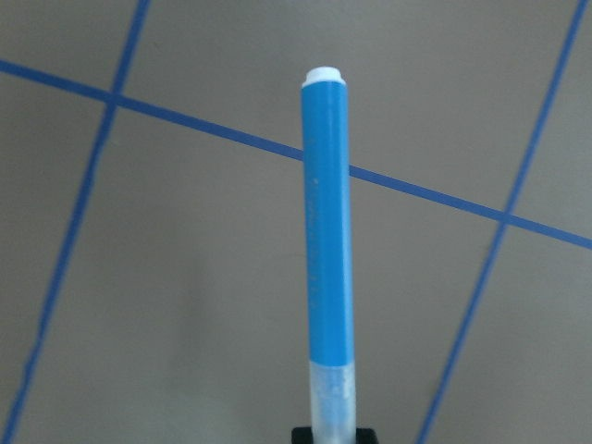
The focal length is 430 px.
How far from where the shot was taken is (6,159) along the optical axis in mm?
368

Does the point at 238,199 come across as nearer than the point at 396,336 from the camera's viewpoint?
Yes

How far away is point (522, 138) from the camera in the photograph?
465 millimetres

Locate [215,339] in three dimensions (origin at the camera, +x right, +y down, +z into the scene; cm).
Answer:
(-8.2, 12.0, 43.0)

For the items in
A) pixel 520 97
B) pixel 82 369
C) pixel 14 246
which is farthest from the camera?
pixel 520 97

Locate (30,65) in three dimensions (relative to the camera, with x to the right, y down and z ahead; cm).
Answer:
(-22.5, -13.1, 36.0)

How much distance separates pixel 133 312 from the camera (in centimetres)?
40.7

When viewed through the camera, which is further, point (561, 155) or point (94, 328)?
point (561, 155)

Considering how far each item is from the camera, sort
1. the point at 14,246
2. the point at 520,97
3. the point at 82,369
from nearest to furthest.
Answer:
the point at 14,246 → the point at 82,369 → the point at 520,97

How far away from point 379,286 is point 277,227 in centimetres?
13.0

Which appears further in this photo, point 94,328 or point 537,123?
point 537,123

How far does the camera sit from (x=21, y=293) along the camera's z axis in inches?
15.15

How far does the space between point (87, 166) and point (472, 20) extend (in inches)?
15.71

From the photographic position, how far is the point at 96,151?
380 mm

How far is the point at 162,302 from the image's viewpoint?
0.414 m

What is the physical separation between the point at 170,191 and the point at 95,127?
0.277 feet

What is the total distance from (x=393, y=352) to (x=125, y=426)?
11.44 inches

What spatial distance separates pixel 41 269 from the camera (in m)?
0.385

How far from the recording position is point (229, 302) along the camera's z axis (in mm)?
428

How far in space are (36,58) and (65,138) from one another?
6.8cm

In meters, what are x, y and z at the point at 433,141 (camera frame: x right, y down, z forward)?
(0.143, -0.082, 0.445)

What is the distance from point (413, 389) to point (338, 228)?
1.366ft

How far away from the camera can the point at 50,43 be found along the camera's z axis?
0.360 m
